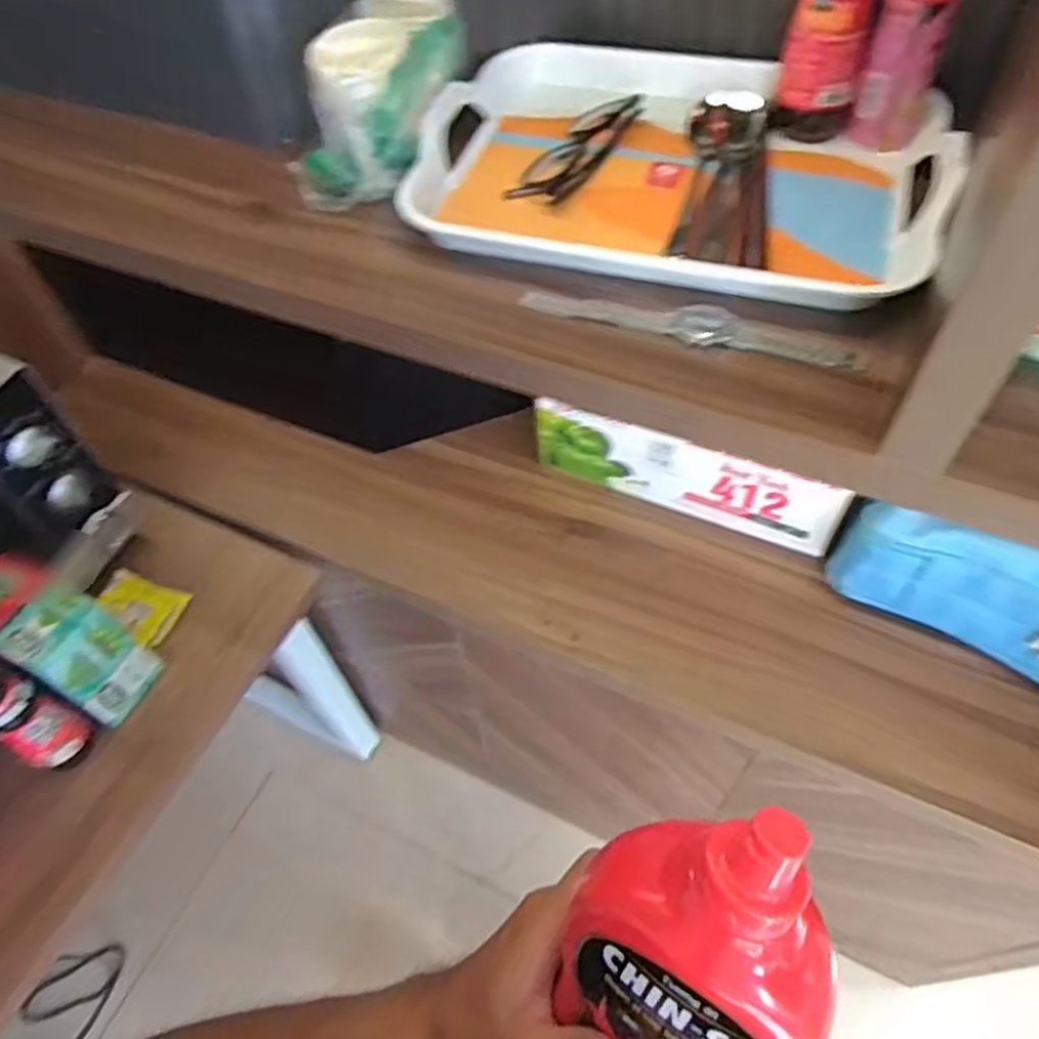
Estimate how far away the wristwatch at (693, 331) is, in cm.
48.5
